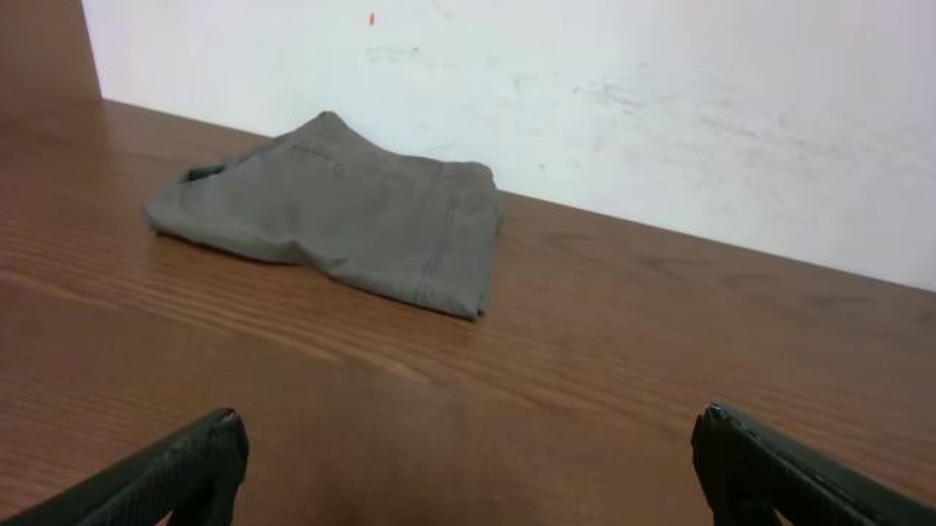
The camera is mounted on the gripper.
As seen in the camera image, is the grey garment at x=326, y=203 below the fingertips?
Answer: No
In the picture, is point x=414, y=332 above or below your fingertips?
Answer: Above
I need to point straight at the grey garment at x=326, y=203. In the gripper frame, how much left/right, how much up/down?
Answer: Left: 12.5 cm, then down: 6.2 cm
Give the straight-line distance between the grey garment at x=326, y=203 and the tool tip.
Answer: Approximately 34.9 cm
